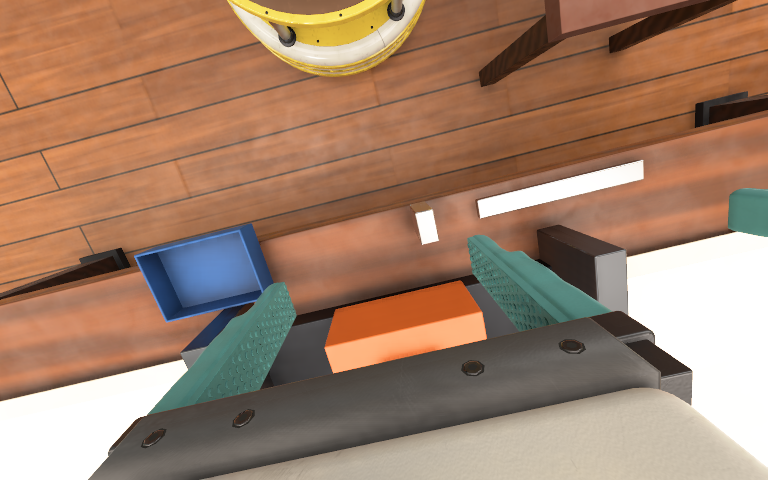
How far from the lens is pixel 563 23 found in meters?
0.57

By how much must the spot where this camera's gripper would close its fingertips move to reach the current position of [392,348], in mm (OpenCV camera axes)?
(11, 85, 120)

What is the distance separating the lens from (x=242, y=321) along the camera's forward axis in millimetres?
140

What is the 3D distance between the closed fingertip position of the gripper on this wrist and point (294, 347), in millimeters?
264

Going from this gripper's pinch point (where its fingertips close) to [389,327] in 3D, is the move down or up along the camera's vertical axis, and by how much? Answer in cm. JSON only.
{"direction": "down", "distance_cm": 6.6}

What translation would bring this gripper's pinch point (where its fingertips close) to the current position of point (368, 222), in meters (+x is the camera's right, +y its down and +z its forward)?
(-0.017, -0.045, 0.198)

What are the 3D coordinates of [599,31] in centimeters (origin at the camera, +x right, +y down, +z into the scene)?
(71.5, -69.1, 101.3)

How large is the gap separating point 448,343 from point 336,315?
0.441 feet

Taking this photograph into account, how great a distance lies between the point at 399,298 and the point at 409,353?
73 mm

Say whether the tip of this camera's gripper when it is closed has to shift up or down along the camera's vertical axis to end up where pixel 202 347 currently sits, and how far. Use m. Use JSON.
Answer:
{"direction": "down", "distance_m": 0.083}

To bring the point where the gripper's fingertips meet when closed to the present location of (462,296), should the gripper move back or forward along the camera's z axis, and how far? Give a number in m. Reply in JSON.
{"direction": "forward", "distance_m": 0.148}

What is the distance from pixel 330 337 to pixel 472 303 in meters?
0.15

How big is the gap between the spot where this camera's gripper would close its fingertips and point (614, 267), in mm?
241

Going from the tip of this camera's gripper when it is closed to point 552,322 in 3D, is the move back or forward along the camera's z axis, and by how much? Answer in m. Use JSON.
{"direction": "back", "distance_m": 0.093}

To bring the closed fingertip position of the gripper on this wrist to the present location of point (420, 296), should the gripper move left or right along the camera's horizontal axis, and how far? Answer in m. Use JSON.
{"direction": "right", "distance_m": 0.045}

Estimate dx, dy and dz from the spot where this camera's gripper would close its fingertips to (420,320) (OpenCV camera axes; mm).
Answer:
(40, 58, 123)

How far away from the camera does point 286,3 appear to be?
600 mm

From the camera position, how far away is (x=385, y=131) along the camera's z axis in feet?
3.55

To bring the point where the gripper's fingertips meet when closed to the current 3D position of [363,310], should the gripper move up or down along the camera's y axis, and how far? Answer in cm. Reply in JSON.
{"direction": "down", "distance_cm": 6.0}

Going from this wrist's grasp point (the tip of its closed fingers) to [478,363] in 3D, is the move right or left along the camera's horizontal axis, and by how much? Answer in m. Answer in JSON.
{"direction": "right", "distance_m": 0.023}
